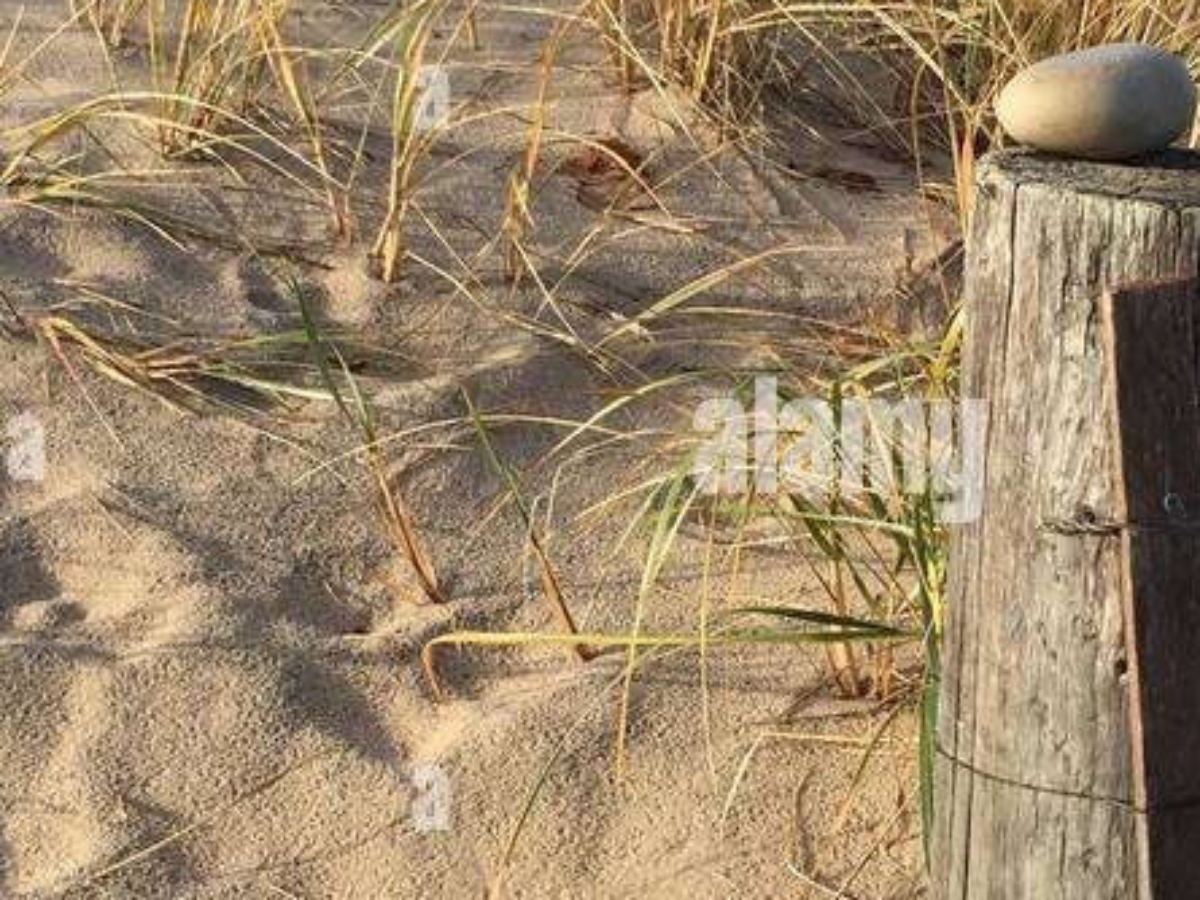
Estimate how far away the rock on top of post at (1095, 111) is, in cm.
182.1
